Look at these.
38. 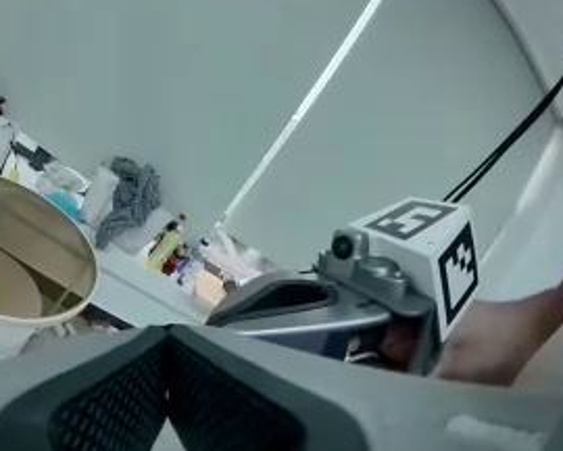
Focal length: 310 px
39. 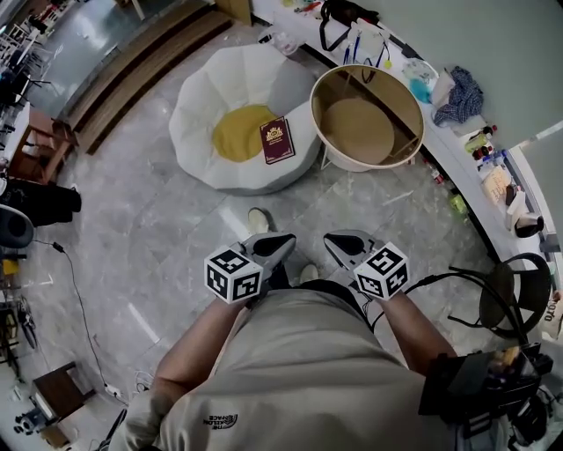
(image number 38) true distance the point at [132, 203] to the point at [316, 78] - 954 millimetres
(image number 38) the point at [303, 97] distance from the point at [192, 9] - 607 millimetres
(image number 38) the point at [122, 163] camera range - 1149 millimetres
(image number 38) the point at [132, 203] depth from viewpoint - 1082 millimetres
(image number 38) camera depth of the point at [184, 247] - 1304 millimetres
